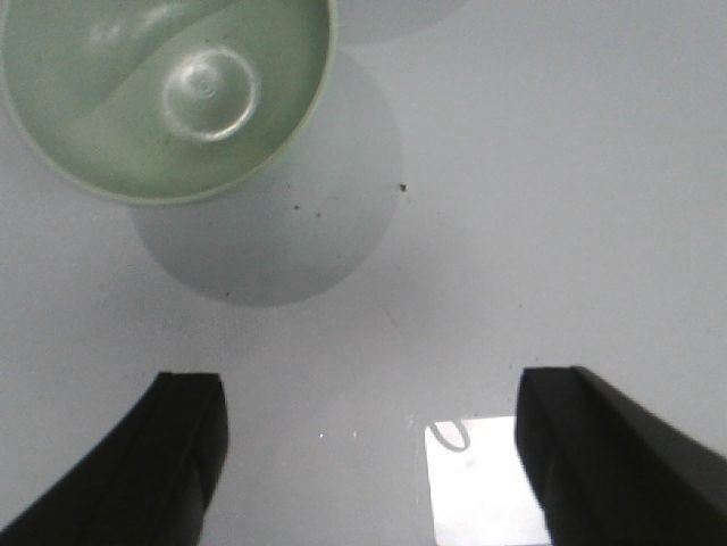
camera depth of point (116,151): 262 mm
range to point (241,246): 276 mm
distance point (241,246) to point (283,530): 135 mm
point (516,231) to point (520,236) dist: 3 mm
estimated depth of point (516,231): 272 mm
